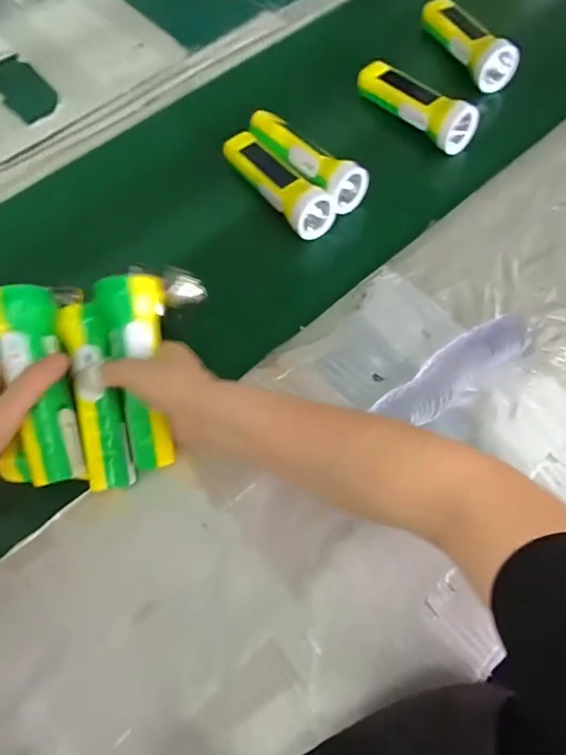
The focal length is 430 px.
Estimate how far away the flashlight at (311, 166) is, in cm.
53.3
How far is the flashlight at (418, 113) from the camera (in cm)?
56.4
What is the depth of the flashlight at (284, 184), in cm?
52.5
